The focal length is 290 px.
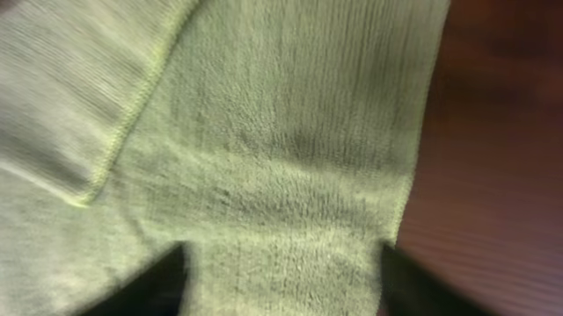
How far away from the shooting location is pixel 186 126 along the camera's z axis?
162 mm

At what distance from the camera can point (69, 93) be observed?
0.547 feet

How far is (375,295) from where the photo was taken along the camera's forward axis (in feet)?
0.555

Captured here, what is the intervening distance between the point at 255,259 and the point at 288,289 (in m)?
0.028

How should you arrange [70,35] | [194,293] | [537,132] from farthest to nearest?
[194,293] > [70,35] > [537,132]

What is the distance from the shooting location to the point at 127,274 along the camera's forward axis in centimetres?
18.8

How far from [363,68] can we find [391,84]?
0.016 m

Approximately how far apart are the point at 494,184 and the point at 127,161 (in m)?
0.206

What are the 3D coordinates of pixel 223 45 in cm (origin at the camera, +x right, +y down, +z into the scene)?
(-2.9, -5.9, 15.2)

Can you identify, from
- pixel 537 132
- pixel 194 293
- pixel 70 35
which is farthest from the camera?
pixel 194 293

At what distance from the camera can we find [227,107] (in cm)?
15.8

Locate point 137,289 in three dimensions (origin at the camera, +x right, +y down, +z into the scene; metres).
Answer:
(-0.034, 0.032, 0.068)

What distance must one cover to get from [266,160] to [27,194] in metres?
0.163

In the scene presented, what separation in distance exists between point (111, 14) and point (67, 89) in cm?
5.2

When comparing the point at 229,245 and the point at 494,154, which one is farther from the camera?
the point at 229,245

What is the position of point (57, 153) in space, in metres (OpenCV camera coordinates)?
(-0.138, -0.002, 0.176)

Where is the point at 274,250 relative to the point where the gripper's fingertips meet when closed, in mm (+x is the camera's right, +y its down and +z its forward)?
(-3, 21, 76)

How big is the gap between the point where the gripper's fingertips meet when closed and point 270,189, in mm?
70

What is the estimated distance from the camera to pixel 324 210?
162mm

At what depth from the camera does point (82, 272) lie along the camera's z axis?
0.633ft

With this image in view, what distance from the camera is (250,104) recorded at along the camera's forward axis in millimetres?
156

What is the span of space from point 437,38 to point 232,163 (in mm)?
122

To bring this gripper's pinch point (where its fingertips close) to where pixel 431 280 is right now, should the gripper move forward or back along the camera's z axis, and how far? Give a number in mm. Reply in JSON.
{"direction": "back", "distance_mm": 27}

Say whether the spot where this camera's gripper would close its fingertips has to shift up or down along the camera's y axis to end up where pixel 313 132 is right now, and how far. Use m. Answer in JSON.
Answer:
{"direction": "up", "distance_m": 0.048}

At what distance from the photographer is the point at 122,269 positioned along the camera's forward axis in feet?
0.617

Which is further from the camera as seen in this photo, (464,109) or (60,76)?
(60,76)
